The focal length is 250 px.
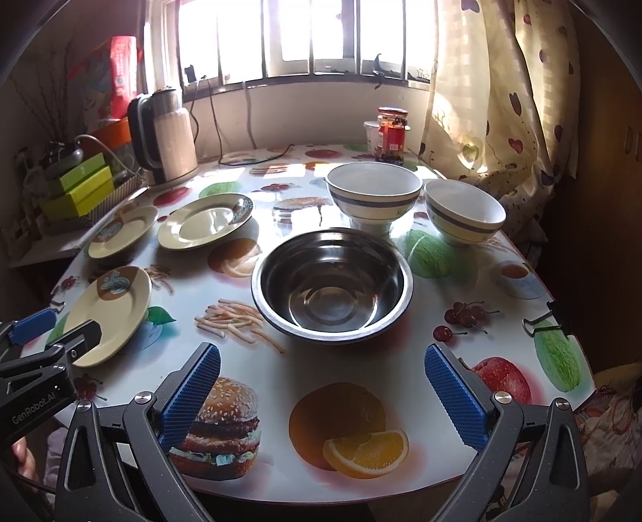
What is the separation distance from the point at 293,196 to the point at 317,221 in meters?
0.088

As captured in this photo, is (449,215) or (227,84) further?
(227,84)

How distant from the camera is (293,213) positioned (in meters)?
0.342

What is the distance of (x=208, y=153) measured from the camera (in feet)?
2.218

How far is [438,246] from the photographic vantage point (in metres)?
0.281

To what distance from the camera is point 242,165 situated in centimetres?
53.2

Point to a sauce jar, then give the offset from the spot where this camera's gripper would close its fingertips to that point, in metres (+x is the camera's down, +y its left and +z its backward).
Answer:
[391, 135], offset (-0.324, -0.148, -0.314)

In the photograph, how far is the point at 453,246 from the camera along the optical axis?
0.916 ft

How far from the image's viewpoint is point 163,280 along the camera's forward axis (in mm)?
247

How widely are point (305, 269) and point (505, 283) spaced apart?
0.231 metres

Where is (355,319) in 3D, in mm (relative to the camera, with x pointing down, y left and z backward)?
(40, -30, -206)

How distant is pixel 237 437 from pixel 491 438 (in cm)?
15.0

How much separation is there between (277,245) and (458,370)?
7.08 inches

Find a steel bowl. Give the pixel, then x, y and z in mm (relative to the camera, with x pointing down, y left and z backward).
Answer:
(332, 283), at (10, -11, -234)

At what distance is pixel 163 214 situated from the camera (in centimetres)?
37.1

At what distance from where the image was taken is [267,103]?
0.599m

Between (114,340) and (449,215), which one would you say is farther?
(449,215)

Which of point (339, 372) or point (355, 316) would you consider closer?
point (339, 372)

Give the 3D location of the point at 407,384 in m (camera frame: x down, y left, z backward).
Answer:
(0.082, -0.064, -0.160)
